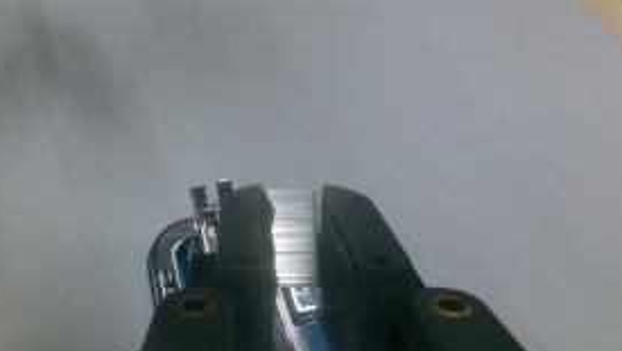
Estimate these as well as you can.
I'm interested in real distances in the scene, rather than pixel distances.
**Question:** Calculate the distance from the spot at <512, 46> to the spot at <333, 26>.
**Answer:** About 92 millimeters apart.

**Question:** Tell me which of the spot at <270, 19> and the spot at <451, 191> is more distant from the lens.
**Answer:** It's the spot at <270, 19>.

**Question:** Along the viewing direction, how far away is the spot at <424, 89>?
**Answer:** Roughly 250 millimeters from the viewpoint.

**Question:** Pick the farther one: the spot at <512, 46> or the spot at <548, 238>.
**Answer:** The spot at <512, 46>, by depth.

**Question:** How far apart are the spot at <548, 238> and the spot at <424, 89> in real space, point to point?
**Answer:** Around 89 millimeters.

